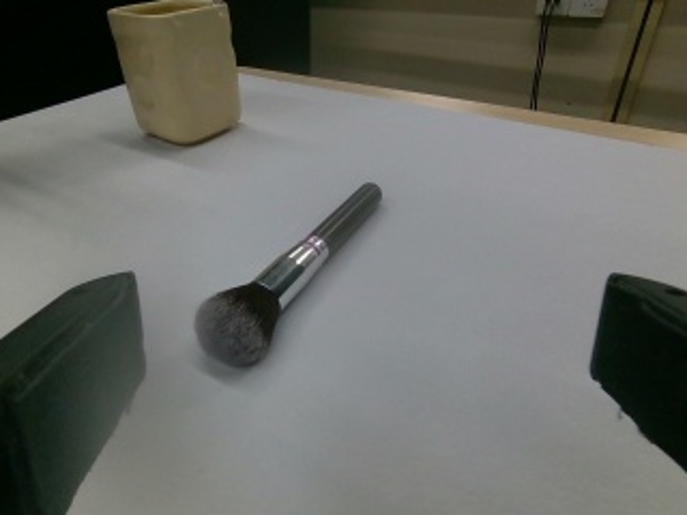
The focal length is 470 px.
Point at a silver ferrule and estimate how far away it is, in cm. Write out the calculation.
Pixel: (290, 271)
Opposite edges: (284, 256), (308, 280)
Size in the image = sqrt((308 - 284)^2 + (280 - 256)^2) = 34 px
Physical size ≈ 1.8 cm
Depth = focal length * physical size / size in the image = 470 * 1.8 / 34 = 24.9 cm
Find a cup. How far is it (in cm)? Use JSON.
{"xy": [170, 33], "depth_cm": 36.5}
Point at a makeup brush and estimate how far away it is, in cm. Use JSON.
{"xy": [237, 316], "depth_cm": 19.9}
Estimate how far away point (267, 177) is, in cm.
36.1
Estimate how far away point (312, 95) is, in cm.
52.6
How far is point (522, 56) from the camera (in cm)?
136.2
